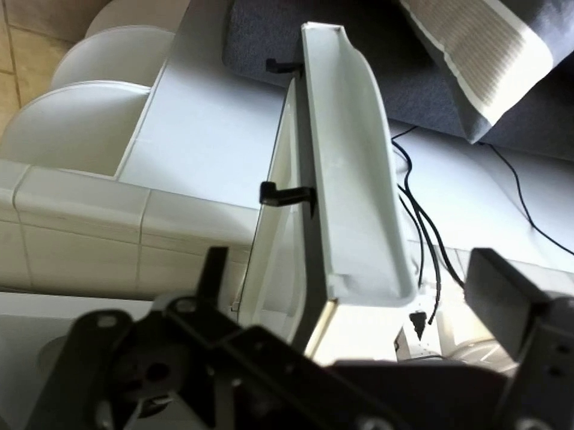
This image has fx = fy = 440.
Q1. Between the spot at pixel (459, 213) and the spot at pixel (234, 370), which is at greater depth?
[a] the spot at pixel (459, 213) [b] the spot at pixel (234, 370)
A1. a

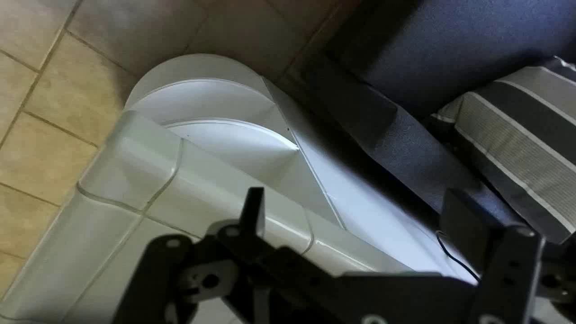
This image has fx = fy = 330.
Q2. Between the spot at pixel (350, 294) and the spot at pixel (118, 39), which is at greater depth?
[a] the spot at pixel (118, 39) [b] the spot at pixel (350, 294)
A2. a

